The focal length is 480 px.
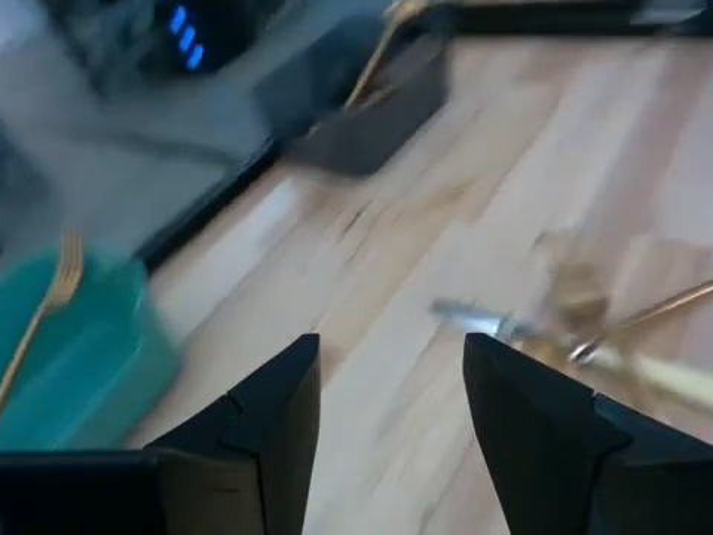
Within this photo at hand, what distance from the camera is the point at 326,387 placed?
31.4cm

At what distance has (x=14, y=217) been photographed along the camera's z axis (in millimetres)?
2446

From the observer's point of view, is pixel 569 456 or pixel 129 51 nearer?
pixel 569 456

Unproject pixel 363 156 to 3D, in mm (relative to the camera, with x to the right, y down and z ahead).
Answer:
(6, -102, 447)

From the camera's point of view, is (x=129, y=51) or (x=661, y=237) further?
(x=129, y=51)

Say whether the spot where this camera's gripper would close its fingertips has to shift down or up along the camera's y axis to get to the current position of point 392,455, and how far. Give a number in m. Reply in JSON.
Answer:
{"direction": "down", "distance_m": 0.086}

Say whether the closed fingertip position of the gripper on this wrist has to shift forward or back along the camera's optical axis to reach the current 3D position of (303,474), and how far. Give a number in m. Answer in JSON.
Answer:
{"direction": "back", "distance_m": 0.026}

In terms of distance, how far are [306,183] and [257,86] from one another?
0.108 m

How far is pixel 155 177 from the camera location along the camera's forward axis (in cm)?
234.6

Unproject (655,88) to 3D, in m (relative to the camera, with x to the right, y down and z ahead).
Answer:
(0.276, -0.165, 0.446)

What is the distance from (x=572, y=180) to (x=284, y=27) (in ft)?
11.318

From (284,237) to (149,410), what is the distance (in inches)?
7.16

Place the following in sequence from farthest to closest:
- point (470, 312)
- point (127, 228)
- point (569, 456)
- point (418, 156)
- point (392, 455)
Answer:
point (127, 228) → point (418, 156) → point (470, 312) → point (392, 455) → point (569, 456)

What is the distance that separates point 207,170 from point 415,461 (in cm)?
220.8

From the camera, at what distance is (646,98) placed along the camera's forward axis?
0.439 metres

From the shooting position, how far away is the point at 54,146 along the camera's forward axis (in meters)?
2.975

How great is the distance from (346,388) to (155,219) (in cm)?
199.3

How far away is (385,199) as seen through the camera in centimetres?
43.4

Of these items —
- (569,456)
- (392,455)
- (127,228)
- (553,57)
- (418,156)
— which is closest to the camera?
(569,456)

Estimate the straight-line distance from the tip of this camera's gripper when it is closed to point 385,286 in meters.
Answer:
0.253

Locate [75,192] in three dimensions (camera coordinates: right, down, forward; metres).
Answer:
(-1.467, -0.391, 2.470)

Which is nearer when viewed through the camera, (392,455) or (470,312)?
(392,455)

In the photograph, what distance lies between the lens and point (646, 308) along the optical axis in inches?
11.60

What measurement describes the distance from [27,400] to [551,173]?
45.7 cm

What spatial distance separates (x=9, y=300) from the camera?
1.164ft

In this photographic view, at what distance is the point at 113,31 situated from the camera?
275.9 cm

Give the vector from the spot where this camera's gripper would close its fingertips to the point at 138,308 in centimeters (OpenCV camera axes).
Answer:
(-14.6, 0.6, 19.1)
